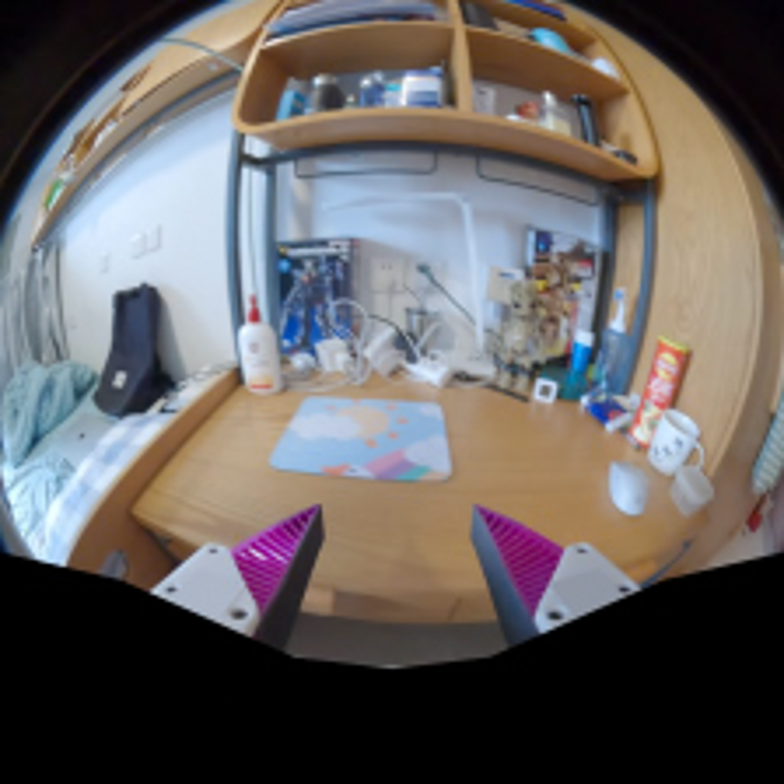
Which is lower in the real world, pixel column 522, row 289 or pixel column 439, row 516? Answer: pixel column 439, row 516
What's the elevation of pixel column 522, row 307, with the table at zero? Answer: 0.171 m
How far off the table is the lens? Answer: 0.284 m
